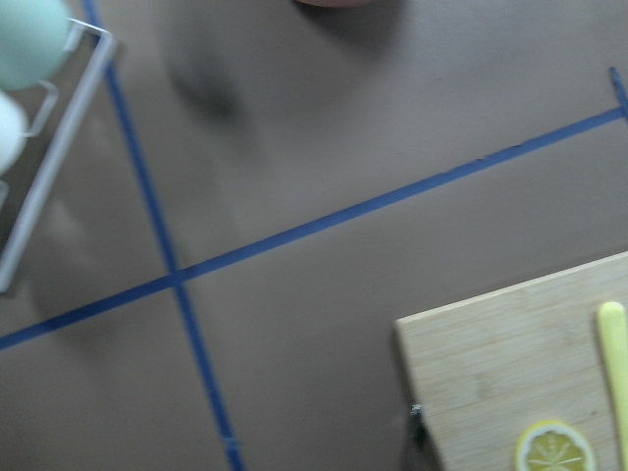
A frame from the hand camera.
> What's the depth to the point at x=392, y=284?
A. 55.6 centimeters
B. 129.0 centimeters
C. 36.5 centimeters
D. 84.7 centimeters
C
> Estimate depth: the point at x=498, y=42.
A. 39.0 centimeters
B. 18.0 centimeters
A
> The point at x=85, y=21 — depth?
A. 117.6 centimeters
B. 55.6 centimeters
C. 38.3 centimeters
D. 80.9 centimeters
C
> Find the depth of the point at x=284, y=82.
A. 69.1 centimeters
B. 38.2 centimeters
B
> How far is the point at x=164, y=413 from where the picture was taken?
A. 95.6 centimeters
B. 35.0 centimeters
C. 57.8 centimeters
B
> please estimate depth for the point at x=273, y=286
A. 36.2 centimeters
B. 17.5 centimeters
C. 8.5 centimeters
A
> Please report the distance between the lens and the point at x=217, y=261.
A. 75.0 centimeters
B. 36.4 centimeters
B
